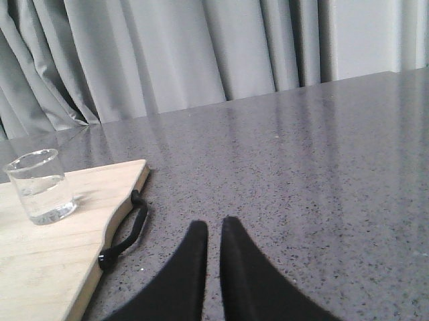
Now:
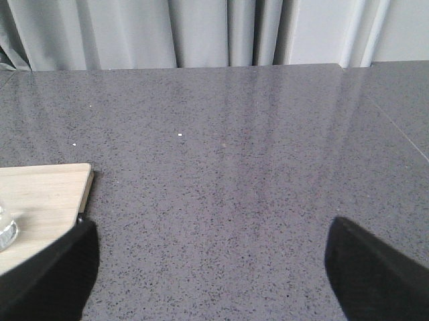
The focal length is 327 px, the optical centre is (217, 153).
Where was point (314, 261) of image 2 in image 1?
[397, 201]
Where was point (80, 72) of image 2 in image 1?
[141, 118]
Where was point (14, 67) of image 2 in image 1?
[86, 123]
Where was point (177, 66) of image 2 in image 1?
[227, 99]
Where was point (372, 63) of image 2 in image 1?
[427, 64]
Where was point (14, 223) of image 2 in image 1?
[73, 200]
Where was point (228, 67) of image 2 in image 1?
[276, 92]
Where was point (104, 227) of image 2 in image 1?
[158, 203]
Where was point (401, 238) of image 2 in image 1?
out of view
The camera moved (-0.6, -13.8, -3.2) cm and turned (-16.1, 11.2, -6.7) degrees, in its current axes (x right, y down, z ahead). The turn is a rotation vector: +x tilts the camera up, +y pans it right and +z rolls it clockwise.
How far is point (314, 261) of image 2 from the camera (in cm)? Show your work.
Match in image 1: (397, 201)
Lens distortion: small
Corrected for the turn = (397, 201) rotated by (16.1, -11.2, 6.7) degrees = (319, 124)
Disparity in y = 124 - 261 = -137 px
Pixels from centre = 124 - 153 = -29 px
Depth = (focal length · move down - pixels from centre · move ahead) / disparity = (327 · (-13.8) - (-29) · (-3.2)) / (-137) = (-4512.6 - 92.8) / (-137) = -4605.4 / (-137) = 33.6 cm
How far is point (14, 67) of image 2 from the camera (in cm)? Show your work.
Match in image 1: (86, 123)
Lens distortion: small
Corrected for the turn = (86, 123) rotated by (16.1, -11.2, 6.7) degrees = (1, -7)
Disparity in y = -7 - 67 = -74 px
Pixels from centre = -7 - 153 = -160 px
Depth = (focal length · move down - pixels from centre · move ahead) / disparity = (327 · (-13.8) - (-160) · (-3.2)) / (-74) = (-4512.6 - 512) / (-74) = -5024.6 / (-74) = 67.9 cm
